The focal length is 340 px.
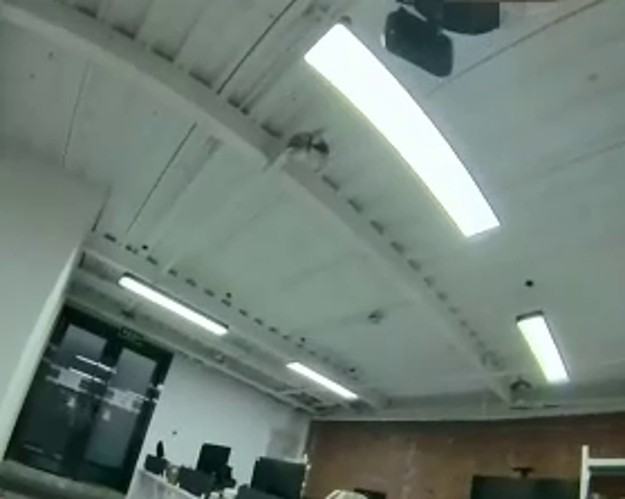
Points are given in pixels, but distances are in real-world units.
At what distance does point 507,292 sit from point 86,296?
438.9cm

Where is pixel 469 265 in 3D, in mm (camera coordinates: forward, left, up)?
(2469, -1125, -68)

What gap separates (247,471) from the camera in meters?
4.414

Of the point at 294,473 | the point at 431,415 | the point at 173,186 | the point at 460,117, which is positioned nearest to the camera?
the point at 460,117

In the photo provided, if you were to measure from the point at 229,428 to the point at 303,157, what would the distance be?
4.380m

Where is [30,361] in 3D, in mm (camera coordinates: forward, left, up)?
(2020, 2233, -741)

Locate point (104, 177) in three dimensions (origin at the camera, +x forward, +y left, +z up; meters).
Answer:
(2.347, 1.506, 0.628)

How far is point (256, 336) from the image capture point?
12.287 feet

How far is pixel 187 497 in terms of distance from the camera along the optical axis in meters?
2.400

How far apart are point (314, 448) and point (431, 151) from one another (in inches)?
193.04

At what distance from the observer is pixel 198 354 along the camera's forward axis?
436.7 centimetres

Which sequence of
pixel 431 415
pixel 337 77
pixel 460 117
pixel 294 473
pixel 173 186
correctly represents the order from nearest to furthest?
pixel 337 77
pixel 460 117
pixel 294 473
pixel 173 186
pixel 431 415

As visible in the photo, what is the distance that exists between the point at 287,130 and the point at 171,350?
12.111 feet

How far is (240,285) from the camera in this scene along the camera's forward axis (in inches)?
129.80

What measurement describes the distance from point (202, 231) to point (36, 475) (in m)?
3.580

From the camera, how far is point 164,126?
6.521 ft

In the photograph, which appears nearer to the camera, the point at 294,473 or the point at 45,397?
the point at 294,473

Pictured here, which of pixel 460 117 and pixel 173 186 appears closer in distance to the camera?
pixel 460 117

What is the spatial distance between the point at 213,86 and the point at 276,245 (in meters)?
1.280

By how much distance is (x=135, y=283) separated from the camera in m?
2.663

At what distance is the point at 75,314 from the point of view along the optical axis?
372.4 cm

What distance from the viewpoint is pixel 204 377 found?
4567 mm

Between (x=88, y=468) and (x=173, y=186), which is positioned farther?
(x=88, y=468)
